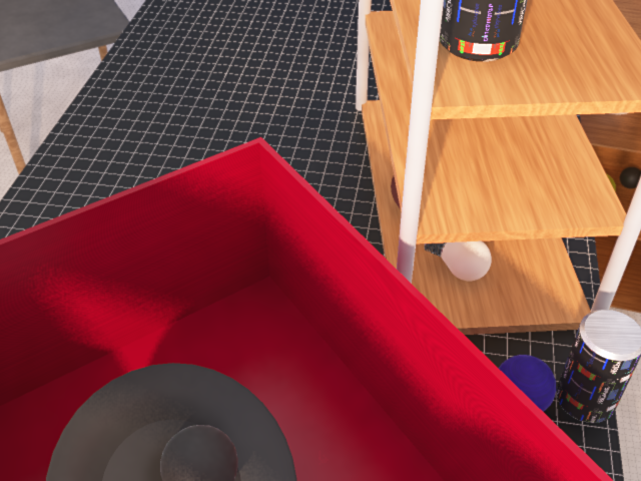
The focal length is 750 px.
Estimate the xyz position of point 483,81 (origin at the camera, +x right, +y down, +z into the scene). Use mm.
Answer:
(154, -150, 711)

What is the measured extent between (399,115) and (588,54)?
0.264m

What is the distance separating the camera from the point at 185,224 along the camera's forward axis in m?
0.845

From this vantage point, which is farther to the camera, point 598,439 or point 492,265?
point 492,265

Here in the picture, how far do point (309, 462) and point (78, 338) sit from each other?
296 millimetres

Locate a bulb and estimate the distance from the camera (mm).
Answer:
(463, 258), 927 mm

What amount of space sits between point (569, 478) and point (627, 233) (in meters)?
0.322

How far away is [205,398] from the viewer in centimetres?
71.1

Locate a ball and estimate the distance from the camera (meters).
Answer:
[199, 456], 0.629 meters

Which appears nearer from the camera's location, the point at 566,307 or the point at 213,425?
the point at 213,425

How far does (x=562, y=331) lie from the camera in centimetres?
92.0

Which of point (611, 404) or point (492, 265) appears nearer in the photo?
point (611, 404)

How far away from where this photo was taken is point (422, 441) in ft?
2.573

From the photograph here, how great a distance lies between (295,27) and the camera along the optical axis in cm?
145.8

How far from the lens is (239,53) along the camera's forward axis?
139.0 centimetres

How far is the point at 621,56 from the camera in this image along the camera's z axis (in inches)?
29.19

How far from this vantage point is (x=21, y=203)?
1095mm

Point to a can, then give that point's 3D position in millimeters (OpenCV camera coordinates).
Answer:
(600,365), at (283, 126, 756)

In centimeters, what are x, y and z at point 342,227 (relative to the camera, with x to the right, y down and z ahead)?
(2.1, -1.2, 74.1)

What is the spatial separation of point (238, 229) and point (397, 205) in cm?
26.8
